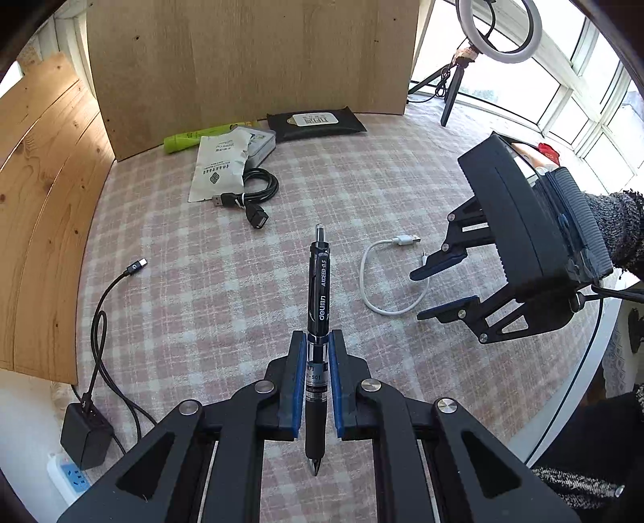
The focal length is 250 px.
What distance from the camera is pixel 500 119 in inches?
19.63

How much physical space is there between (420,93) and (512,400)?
60.9cm

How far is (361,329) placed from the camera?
0.192 m

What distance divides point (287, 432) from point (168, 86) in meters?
0.384

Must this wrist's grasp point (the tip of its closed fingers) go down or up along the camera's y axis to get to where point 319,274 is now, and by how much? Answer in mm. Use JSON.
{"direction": "up", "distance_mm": 34}

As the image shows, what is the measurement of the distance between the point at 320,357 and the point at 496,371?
7.71 inches

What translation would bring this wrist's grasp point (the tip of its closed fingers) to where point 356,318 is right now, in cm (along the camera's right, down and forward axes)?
(3.0, 0.2, 6.6)

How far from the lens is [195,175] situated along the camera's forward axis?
0.232 meters

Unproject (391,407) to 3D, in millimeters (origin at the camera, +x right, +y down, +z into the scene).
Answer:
(23, 43, 68)

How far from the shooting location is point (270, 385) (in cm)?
7.9

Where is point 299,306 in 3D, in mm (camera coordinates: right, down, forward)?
(-16, 27, 195)

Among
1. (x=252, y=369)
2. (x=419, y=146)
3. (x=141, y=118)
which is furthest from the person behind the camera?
(x=419, y=146)

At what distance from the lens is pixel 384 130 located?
1.077 ft

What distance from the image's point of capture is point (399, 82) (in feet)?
1.011

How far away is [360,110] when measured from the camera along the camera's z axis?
1.115 feet

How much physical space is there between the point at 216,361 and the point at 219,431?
11.6 centimetres

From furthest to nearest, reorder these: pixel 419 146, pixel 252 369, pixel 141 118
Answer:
1. pixel 419 146
2. pixel 141 118
3. pixel 252 369

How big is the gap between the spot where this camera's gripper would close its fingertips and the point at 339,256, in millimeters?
103

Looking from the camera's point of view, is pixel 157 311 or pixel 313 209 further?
pixel 313 209

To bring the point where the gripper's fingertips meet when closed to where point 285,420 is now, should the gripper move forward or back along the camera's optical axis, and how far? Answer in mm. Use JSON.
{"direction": "back", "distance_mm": 64}

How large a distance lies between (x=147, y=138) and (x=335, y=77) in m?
0.290

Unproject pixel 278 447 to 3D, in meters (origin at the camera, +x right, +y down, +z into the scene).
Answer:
(-0.031, 0.135, 0.155)

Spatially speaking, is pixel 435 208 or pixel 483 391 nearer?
pixel 483 391

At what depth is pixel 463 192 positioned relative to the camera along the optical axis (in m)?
0.285

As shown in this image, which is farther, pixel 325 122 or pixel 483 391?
pixel 325 122

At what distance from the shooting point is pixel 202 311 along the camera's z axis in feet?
0.607

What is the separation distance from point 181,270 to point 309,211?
0.441 ft
